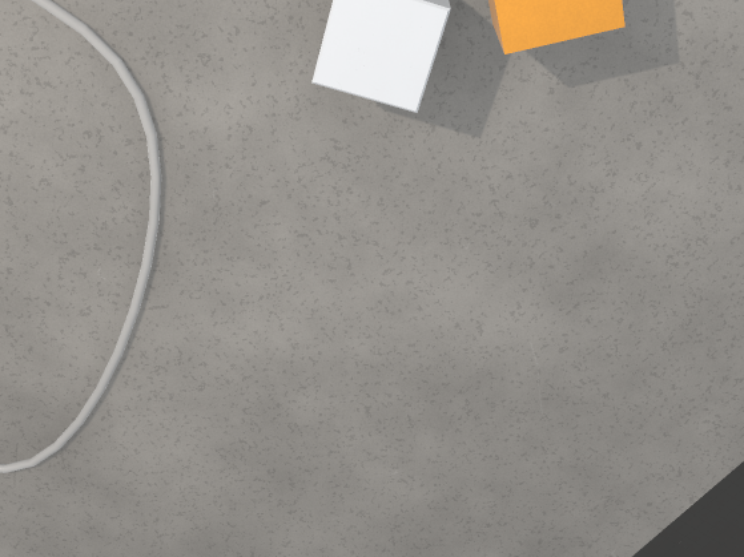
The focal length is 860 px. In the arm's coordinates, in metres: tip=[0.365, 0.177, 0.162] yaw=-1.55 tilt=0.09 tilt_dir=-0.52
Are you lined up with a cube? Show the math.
Cube: at (382, 35)
Spot straight below the gripper: (379, 6)
Error right in the picture ~ 0.001 m
Error up in the picture ~ -0.010 m
Picture right, in the arm's axes = (cos(yaw), sin(yaw)) = (cos(-1.55), sin(-1.55)) = (0.021, -1.000)
Picture up, in the arm's axes = (-sin(yaw), cos(yaw)) = (1.000, 0.021)
Move = error right * picture right + error up * picture up = 0.001 * (0.021, -1.000) + (-0.010) * (1.000, 0.021) = (-0.010, -0.001) m
Target = tip + move = (0.365, 0.177) + (-0.010, -0.001) = (0.355, 0.176) m
Distance to move = sqrt((-0.010)**2 + (-0.001)**2) = 0.010 m
Lined up (within 0.02 m)? 0.010 < 0.02, so yes
